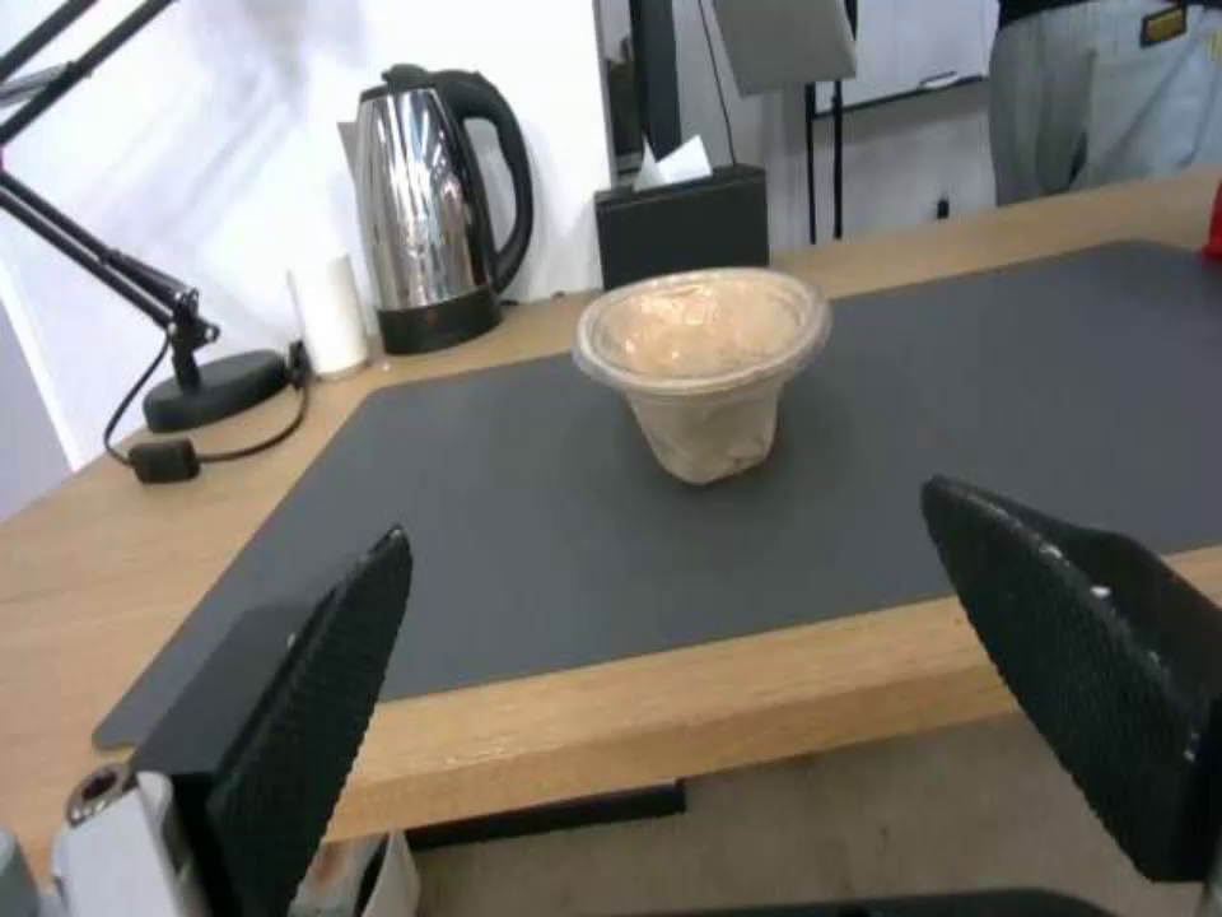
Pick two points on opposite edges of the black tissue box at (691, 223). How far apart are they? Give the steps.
True size ≈ 19.7 cm
Edges: (599, 238), (766, 212)
Apparent size = √((766 − 599)² + (238 − 212)²) = 169 px
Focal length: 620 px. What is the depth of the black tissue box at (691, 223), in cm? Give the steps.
Distance from the camera = focal length × true size ÷ apparent size = 620 × 19.7 ÷ 169 = 72.3 cm
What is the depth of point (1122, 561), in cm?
8.5
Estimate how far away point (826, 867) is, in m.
1.132
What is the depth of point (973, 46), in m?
2.561
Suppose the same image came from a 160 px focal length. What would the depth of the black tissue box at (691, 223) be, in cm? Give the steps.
Distance from the camera = focal length × true size ÷ apparent size = 160 × 19.7 ÷ 169 = 18.7 cm
